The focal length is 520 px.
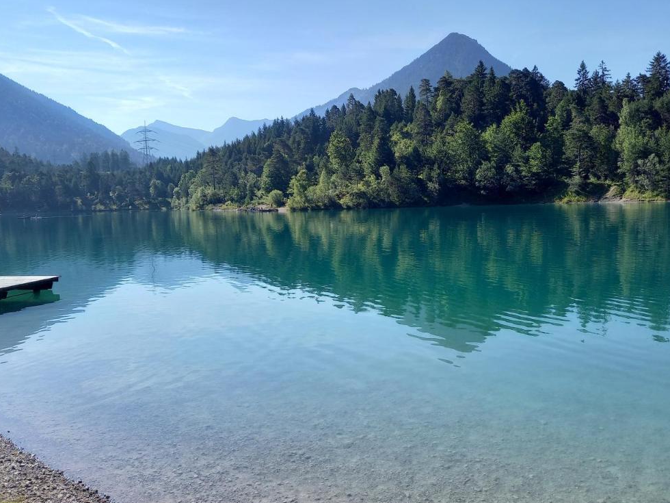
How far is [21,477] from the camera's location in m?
12.0

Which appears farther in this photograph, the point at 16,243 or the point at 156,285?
the point at 16,243

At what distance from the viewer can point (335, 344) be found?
2341 centimetres

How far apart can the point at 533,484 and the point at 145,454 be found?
32.0 ft

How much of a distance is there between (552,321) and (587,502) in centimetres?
1555

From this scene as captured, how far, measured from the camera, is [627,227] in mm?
67414

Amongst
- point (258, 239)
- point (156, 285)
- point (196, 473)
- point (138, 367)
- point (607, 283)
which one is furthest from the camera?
point (258, 239)

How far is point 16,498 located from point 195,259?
47489mm

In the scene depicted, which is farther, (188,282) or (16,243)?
(16,243)

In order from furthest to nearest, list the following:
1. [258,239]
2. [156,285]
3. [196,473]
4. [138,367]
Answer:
[258,239] → [156,285] → [138,367] → [196,473]

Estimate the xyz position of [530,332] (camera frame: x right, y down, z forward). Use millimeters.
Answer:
(9051, 3725, 23814)

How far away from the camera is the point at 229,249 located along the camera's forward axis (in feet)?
214

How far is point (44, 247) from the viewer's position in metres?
73.1

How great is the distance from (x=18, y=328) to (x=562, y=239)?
171 ft

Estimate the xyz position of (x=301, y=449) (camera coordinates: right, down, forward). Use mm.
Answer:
(-898, 5258, 13856)

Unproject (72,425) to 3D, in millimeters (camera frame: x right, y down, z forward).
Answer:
(-7986, 5288, 15918)

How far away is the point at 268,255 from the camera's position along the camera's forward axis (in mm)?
57260

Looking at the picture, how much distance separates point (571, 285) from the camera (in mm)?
33389

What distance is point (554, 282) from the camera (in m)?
34.5

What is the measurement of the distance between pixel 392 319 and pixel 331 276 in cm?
1464

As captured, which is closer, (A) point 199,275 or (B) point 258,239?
(A) point 199,275

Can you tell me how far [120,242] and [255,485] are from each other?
242 feet

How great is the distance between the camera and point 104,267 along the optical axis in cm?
5321
